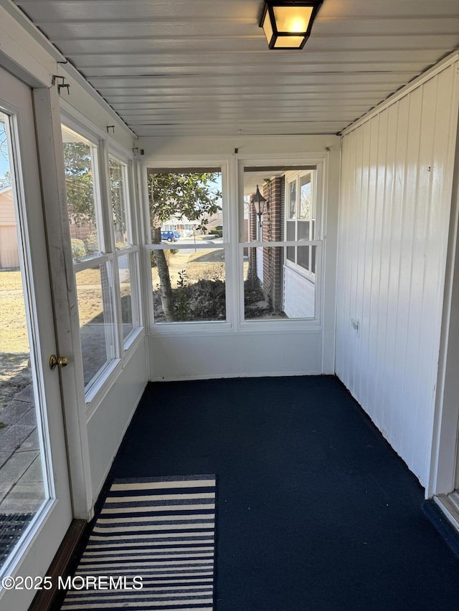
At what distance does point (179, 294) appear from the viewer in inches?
162

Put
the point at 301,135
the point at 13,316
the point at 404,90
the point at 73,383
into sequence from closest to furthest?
the point at 13,316 → the point at 73,383 → the point at 404,90 → the point at 301,135

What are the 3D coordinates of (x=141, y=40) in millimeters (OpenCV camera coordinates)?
(-392, -1183, 1754)

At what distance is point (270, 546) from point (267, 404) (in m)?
1.62

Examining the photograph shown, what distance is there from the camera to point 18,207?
66.3 inches

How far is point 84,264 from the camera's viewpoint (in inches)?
92.4

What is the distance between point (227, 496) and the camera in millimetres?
2377

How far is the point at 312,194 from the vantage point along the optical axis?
13.0 feet

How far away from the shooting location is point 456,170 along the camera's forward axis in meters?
1.99

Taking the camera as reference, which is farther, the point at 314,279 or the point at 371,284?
the point at 314,279

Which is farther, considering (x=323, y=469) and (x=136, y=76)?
(x=323, y=469)

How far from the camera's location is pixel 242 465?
2.68 m

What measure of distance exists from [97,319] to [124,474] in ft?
3.43

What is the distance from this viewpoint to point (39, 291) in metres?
1.80

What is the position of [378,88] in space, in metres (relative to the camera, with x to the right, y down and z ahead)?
(0.93, -1.36, 2.46)

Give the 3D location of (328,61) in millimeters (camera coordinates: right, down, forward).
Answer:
(512, -1257, 2027)

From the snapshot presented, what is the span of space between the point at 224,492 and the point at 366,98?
2.73m

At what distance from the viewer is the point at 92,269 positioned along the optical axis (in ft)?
8.25

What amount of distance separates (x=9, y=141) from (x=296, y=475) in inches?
95.5

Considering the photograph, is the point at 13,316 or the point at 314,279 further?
the point at 314,279

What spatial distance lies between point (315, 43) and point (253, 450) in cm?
251

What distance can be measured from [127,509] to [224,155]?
3.09 meters

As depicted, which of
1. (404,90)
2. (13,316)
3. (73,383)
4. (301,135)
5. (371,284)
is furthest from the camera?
(301,135)
